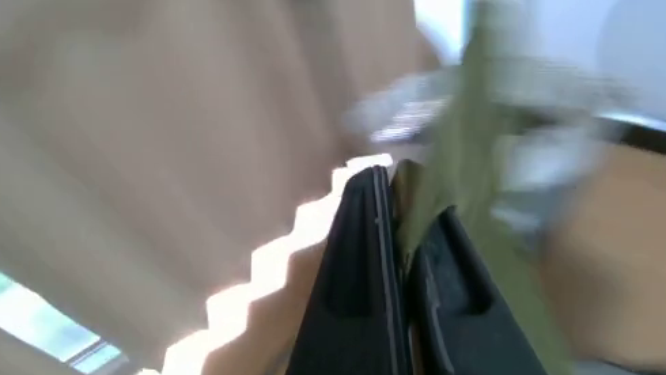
[INFO] camera depth of the point at [4, 200]: 742 mm.
[INFO] camera-to-point at [69, 199] distance: 805 mm.
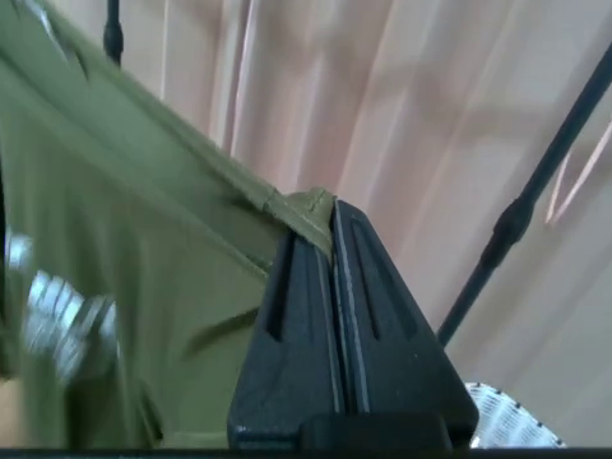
[INFO] camera depth of the point at [427, 260]: 951 mm.
[INFO] camera-to-point at [487, 348] distance: 1021 mm.
